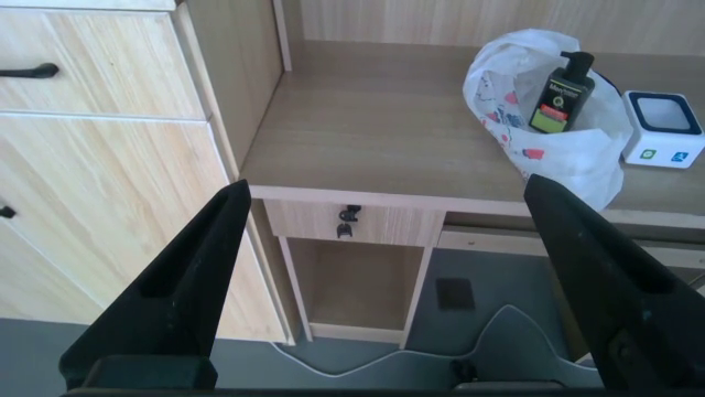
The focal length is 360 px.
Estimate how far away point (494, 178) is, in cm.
54.3
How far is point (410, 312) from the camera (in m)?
0.853
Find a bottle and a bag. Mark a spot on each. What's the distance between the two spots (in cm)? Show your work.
Bottle: pixel (568, 87), depth ≈ 54.5 cm
Bag: pixel (574, 156), depth ≈ 43.9 cm
Difference in the image plane ≈ 13.4 cm
Depth difference = 54.5 - 43.9 = 10.6 cm
Straight-line distance = sqrt(difference in the image plane^2 + depth difference^2) = sqrt(13.4^2 + 10.6^2) = 17.1 cm
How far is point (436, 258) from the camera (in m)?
1.183
